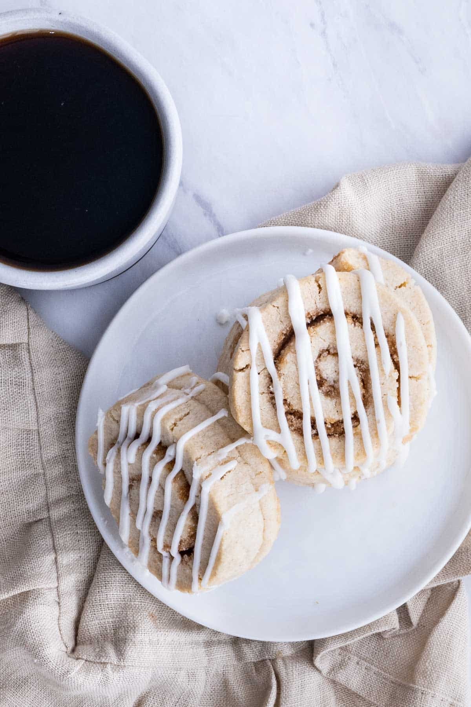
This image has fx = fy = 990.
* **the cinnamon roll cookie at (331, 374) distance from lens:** 365 mm.
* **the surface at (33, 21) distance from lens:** 364 mm.
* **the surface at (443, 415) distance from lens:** 421 mm.
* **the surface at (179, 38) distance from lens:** 436 mm.
